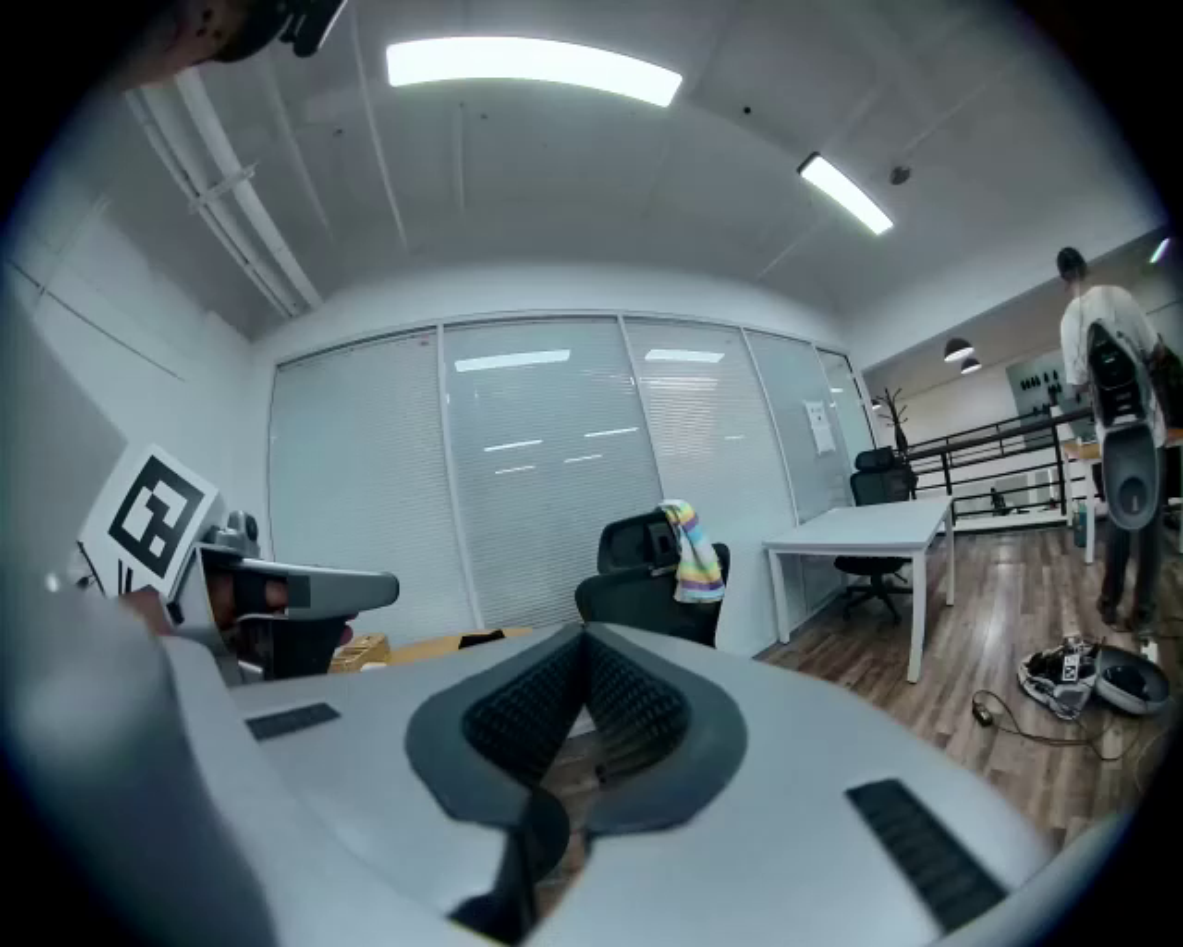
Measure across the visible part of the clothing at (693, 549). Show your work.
Actual size ≈ 26.9 cm
Edges: (686, 502), (702, 603)
Size in the image = √((702 − 686)² + (603 − 502)²) = 102 px
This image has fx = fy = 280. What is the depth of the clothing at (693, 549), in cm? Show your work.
Distance from the camera = focal length × actual size ÷ size in the image = 280 × 26.9 ÷ 102 = 73.8 cm
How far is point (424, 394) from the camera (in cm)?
126.3
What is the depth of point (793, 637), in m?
1.51
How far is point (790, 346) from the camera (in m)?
2.05
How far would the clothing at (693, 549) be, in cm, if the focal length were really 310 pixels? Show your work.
Distance from the camera = focal length × actual size ÷ size in the image = 310 × 26.9 ÷ 102 = 81.8 cm
